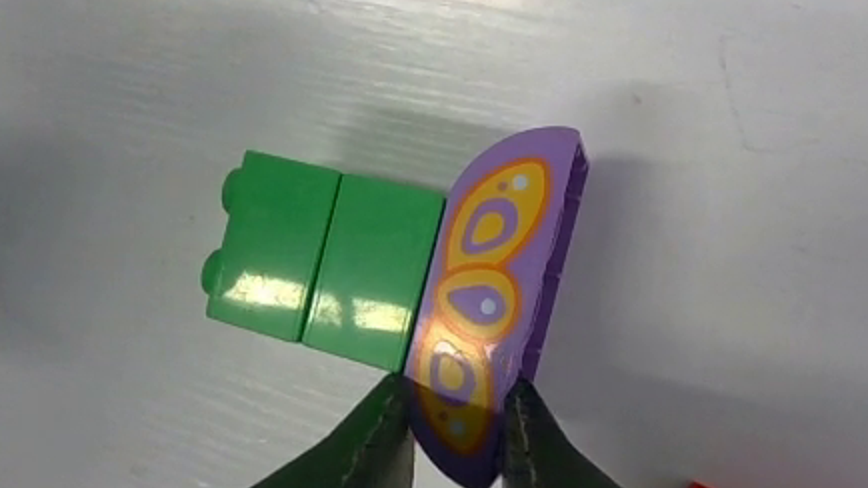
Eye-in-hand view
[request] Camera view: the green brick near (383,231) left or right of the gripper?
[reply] Left for the green brick near (383,231).
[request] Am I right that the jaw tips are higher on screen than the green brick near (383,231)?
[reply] No.
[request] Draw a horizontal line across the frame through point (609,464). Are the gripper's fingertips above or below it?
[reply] In the frame, the gripper's fingertips are above point (609,464).
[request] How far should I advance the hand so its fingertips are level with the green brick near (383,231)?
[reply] Still 1.6 cm.
